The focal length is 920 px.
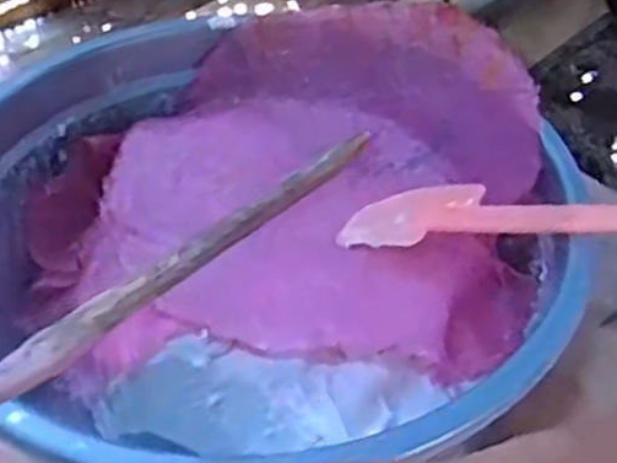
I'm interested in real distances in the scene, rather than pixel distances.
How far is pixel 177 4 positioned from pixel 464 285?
64.4 cm

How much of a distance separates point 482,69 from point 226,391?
287 mm

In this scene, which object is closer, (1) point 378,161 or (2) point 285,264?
(2) point 285,264

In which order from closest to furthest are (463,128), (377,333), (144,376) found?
(377,333), (144,376), (463,128)

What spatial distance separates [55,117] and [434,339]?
0.321 m

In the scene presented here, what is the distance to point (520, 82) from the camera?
63.0cm

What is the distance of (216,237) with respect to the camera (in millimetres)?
304

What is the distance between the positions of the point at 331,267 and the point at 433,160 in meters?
0.136

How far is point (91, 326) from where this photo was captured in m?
0.285

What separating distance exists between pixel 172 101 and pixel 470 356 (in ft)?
1.024

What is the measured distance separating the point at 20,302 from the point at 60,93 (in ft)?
0.493

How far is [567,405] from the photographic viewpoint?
67.4 centimetres

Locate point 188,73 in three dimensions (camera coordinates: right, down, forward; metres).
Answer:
(-0.094, -0.125, 0.731)

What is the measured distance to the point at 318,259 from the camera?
24.48 inches

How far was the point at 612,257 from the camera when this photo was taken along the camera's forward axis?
29.24 inches

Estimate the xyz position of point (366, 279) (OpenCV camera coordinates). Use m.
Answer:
(0.038, 0.031, 0.596)

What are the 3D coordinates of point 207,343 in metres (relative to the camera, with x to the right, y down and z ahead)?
(-0.061, 0.068, 0.579)

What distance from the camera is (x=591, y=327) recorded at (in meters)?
0.694

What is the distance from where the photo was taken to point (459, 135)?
0.676 m

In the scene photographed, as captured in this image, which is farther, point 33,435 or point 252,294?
point 252,294

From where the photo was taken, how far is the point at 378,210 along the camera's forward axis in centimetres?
64.9

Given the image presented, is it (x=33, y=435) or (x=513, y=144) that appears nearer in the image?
(x=33, y=435)

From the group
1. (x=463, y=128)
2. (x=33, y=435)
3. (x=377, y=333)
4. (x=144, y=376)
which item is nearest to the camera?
(x=33, y=435)
